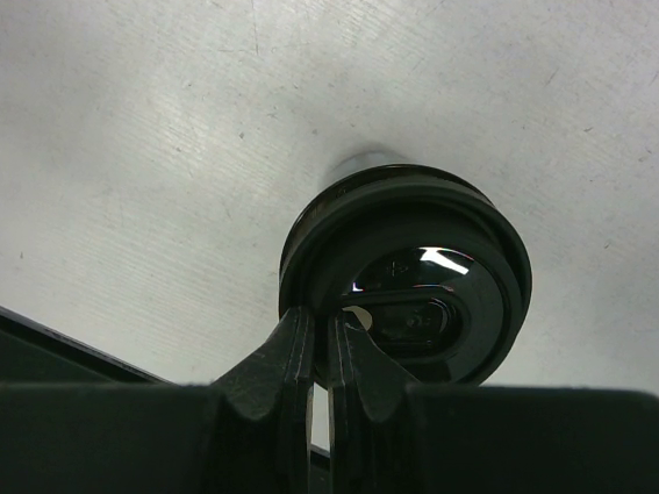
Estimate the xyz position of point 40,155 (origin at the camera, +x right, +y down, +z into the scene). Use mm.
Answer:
(-162, -51, 250)

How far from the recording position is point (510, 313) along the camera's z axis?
5.93 inches

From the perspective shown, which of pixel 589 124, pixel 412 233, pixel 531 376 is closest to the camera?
pixel 412 233

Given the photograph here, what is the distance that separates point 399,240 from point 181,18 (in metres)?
0.171

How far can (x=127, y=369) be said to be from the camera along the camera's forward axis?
0.308 m

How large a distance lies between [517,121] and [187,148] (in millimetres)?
179

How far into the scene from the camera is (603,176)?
255mm

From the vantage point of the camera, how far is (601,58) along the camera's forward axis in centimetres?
23.1

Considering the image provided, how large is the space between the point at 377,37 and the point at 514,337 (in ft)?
0.518

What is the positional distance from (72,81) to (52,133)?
3.1cm

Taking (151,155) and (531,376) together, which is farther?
(531,376)

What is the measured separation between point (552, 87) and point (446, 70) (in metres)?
0.057

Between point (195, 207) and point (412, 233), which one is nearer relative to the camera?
point (412, 233)

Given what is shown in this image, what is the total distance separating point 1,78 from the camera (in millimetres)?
234

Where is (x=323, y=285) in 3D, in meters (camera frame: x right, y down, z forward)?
(-0.002, 0.012, 0.139)

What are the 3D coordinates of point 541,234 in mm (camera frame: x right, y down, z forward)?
(124, -8, 269)

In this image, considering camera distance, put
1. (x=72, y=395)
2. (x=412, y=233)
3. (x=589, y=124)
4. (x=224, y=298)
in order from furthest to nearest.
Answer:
1. (x=224, y=298)
2. (x=589, y=124)
3. (x=412, y=233)
4. (x=72, y=395)

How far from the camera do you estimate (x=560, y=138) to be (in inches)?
9.72

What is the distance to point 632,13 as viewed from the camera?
22.2 cm

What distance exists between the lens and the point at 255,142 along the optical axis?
0.812 ft

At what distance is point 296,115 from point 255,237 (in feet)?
0.246

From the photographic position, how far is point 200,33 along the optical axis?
0.226 m

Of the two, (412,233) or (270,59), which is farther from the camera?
(270,59)
